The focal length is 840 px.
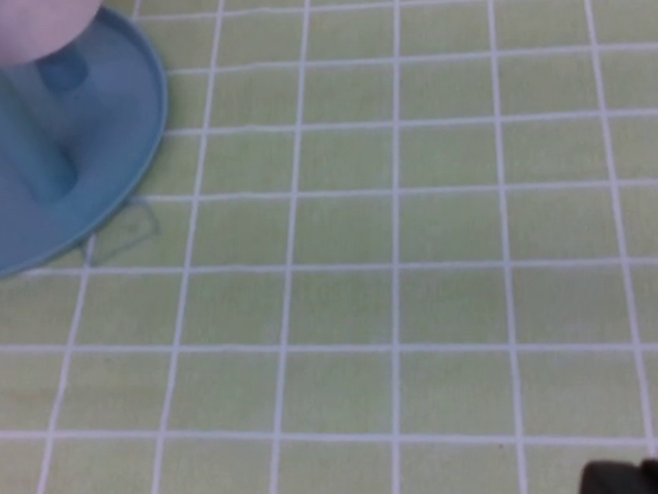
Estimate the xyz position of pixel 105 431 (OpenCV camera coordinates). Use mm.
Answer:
(-95, 79, 353)

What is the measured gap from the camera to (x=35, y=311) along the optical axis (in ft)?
1.264

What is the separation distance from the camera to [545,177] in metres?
0.403

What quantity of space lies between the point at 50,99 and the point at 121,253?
0.109 m

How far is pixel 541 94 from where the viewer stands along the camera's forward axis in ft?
1.408

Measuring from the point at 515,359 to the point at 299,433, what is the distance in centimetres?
9.6

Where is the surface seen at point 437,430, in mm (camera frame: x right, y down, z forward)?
(44, 75, 343)

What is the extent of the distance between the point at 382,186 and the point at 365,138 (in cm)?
3.0

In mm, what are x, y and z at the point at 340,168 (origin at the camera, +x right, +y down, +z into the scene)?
(6, -39, 415)

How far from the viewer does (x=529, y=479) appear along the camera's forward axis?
331 millimetres

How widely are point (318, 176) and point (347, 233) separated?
0.037 metres

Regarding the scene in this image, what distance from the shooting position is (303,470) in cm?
33.8

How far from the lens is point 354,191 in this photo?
1.336 feet

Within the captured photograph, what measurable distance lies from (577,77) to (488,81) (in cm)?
4.3

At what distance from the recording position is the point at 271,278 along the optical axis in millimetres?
386

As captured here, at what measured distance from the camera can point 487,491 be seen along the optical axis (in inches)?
12.98

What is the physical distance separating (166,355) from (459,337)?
0.422 ft

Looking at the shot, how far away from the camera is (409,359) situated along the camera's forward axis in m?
0.360
